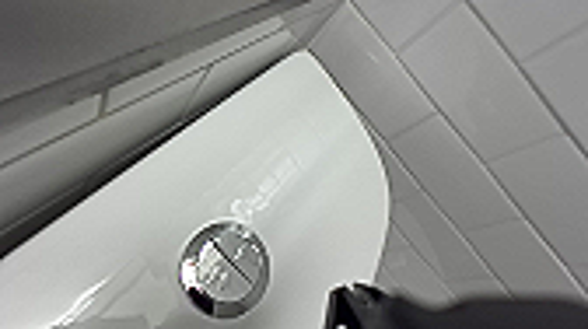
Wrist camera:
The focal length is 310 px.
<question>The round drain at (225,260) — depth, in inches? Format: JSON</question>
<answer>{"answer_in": 8.1}</answer>
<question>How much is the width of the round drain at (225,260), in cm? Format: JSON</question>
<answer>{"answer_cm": 5.8}</answer>
